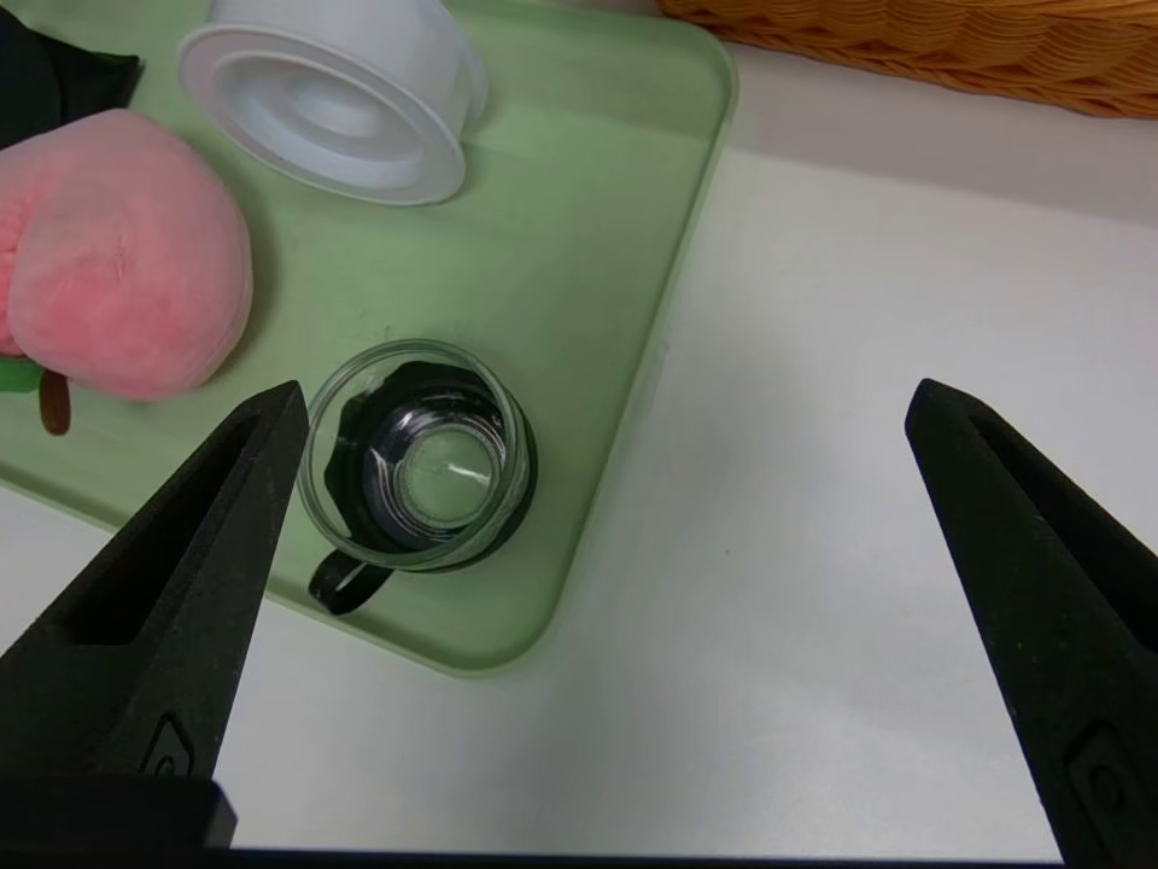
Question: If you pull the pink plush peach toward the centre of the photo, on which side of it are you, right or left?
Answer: right

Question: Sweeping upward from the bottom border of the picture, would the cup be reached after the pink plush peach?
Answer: no

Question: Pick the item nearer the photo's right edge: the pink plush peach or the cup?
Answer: the cup

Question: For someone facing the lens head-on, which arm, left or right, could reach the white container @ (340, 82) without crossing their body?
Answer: right

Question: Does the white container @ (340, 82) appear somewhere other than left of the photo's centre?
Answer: no

